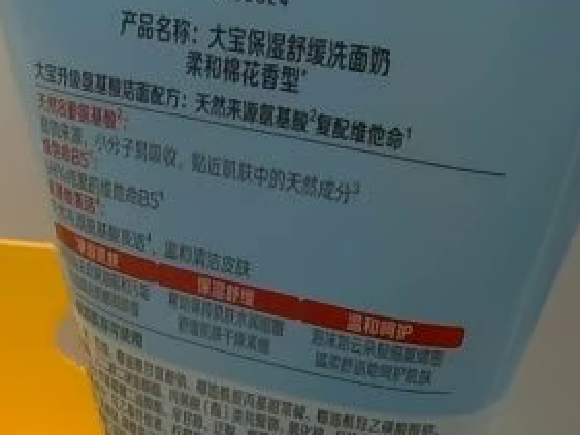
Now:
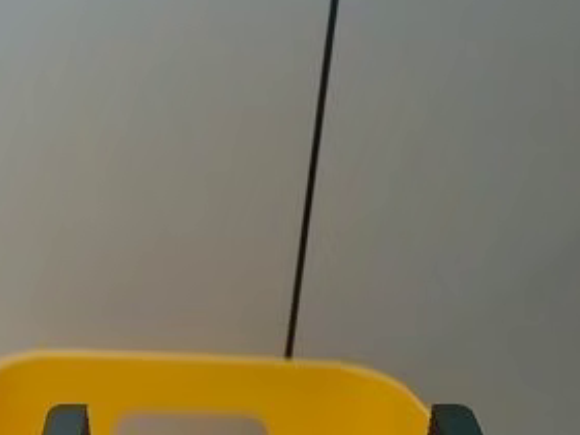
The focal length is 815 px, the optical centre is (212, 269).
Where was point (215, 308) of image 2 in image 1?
hidden
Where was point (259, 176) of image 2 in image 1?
hidden
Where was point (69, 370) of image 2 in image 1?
[8, 260]
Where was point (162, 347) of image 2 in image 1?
hidden
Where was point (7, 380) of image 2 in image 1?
out of view
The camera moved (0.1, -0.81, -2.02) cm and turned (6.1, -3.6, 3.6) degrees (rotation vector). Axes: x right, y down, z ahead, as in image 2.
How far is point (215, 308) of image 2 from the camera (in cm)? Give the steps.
In image 1: hidden, so can't triangulate
Estimated depth: about 43.7 cm
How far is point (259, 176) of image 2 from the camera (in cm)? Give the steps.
In image 1: hidden, so can't triangulate
Estimated depth: about 41.6 cm
